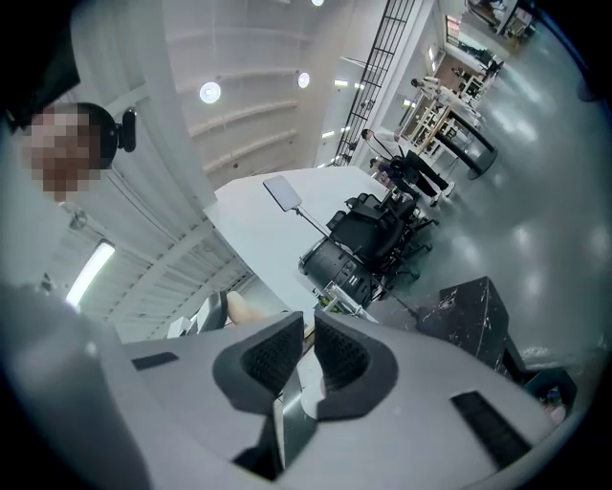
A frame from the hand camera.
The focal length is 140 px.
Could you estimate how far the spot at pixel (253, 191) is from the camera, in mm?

The camera is 2814 millimeters from the spot at pixel (253, 191).

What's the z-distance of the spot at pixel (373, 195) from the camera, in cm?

It's about 275.6 centimeters away.

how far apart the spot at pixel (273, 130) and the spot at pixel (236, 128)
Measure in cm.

Best guess: 181.5 centimeters.

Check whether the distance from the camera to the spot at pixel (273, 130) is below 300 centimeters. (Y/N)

N.

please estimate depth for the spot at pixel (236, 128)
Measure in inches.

Looks like 168.7 inches.

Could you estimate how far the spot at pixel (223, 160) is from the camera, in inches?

It's 187.5 inches away.

